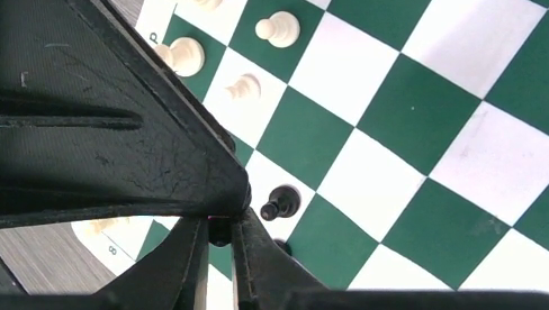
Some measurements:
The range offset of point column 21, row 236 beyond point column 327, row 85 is 12.7 cm.
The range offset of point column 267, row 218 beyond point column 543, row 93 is 5.3 cm.
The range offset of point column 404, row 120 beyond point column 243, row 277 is 12.2 cm.
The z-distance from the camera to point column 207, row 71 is 24.7 cm.
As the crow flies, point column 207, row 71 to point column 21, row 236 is 21.2 cm.
